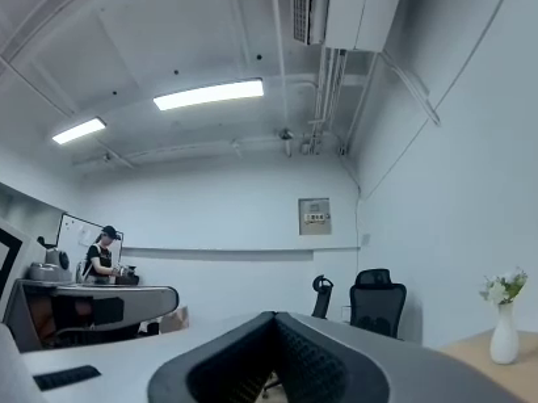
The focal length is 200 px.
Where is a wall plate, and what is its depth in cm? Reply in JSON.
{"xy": [315, 215], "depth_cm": 284.8}
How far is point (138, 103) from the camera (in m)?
2.258
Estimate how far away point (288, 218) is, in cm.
286.7
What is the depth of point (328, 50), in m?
1.604
